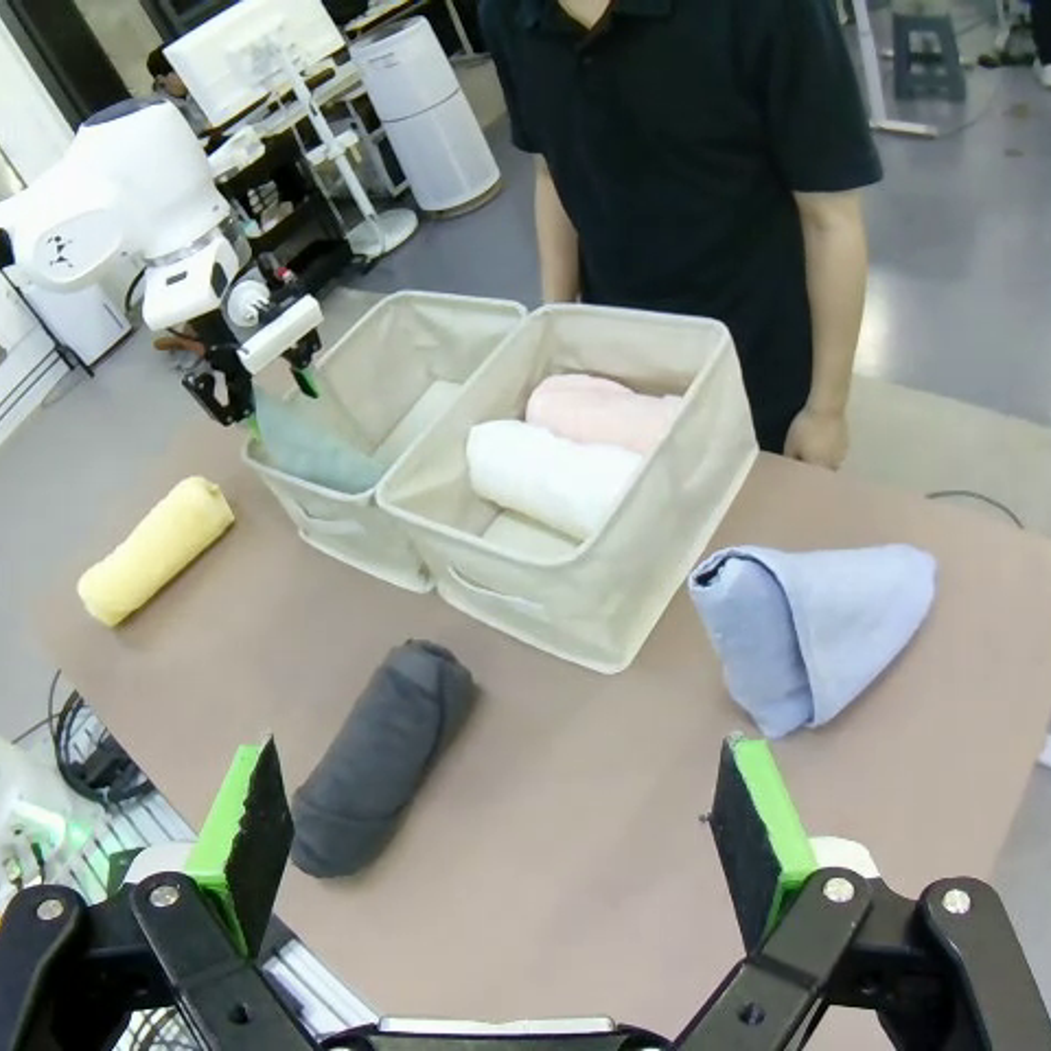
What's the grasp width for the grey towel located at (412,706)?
Approximately 3.0 inches.
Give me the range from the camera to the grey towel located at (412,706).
Approximately 24.3 inches.
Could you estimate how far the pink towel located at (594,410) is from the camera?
Approximately 29.0 inches.
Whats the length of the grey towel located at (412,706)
Approximately 8.4 inches.
